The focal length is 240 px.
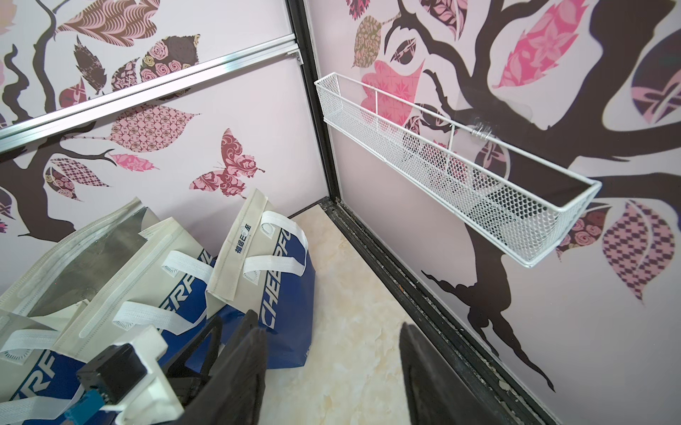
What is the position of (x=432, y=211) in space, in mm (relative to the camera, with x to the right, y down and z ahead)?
(178, 11, 422)

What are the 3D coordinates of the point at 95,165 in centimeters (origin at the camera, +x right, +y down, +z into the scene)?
(-49.0, -7.4, 49.4)

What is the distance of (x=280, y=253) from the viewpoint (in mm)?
425

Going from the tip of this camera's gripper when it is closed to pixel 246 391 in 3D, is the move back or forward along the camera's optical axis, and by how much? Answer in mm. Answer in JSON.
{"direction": "back", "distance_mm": 20}

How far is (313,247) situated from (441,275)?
1.065ft

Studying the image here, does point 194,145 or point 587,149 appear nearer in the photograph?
point 587,149

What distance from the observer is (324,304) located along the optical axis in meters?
0.531

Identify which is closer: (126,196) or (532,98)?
(532,98)

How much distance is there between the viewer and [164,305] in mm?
392

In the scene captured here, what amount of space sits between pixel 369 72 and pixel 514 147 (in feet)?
0.823

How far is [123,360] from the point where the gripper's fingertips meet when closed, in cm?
19.9

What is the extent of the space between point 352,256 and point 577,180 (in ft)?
1.489

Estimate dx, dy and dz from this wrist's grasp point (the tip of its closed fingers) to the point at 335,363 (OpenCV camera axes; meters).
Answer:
(0.006, 0.226, 0.350)

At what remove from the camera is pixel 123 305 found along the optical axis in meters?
0.342

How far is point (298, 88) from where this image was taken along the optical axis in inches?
24.01

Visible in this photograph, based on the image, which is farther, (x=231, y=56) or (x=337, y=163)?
(x=337, y=163)

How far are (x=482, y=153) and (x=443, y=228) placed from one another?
0.167 metres

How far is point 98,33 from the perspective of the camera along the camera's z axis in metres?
0.407

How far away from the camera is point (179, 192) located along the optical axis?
597mm

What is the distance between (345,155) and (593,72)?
49.3 cm

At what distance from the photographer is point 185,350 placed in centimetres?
26.0

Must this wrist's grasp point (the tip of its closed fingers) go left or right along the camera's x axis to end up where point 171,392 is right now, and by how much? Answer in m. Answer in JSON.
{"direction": "left", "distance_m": 0.138}

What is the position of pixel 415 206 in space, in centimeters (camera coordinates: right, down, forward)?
(16.2, 0.3, 46.2)

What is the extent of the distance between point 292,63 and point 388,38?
0.316 m

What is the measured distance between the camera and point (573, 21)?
175 millimetres

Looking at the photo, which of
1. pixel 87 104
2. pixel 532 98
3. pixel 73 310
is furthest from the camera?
pixel 87 104

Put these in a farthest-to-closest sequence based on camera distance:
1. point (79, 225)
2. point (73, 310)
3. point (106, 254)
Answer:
point (79, 225), point (106, 254), point (73, 310)
